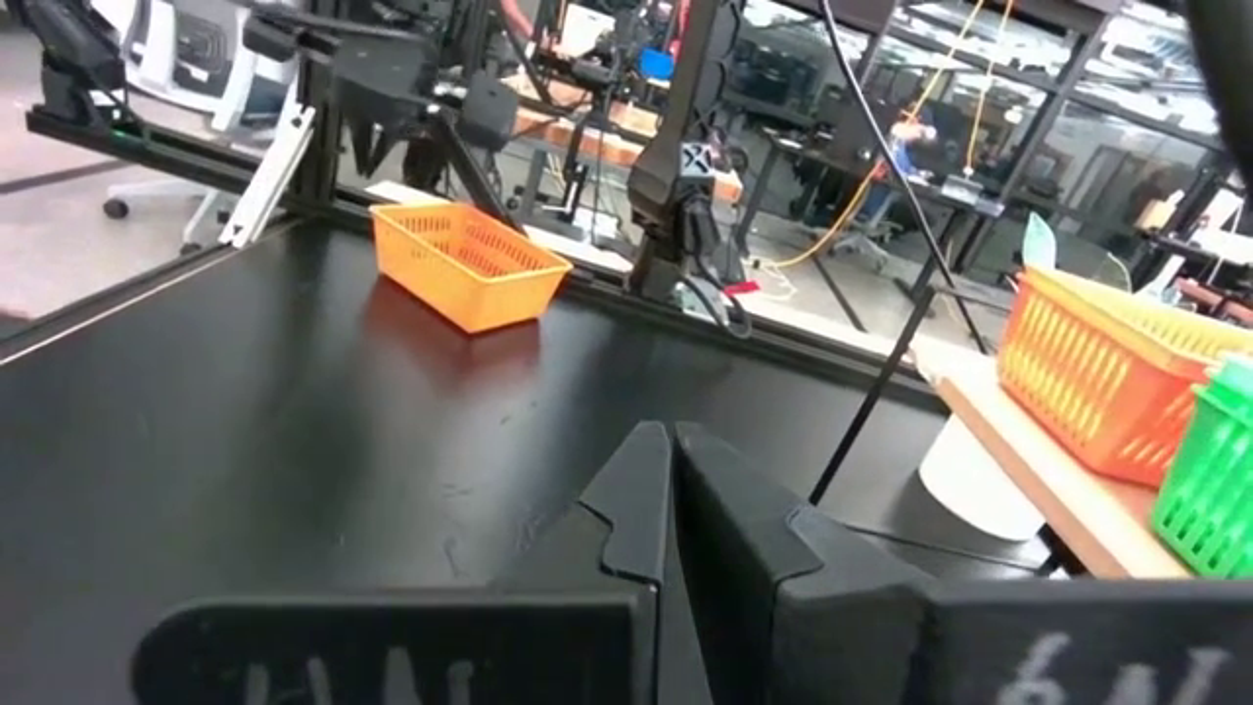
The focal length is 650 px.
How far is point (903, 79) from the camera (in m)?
3.57
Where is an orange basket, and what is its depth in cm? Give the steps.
Position in the image: (437, 265)
Edges: (372, 213), (543, 312)
Span in pixels = sqrt((543 - 372)^2 + (312 - 213)^2) = 198 px
Physical span ≈ 15.8 cm
Distance = focal length * physical span / span in pixels = 650 * 15.8 / 198 = 51.9 cm
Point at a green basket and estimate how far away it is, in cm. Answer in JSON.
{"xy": [1203, 510], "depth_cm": 21.7}
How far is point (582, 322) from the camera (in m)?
0.58
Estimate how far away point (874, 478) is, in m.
0.49
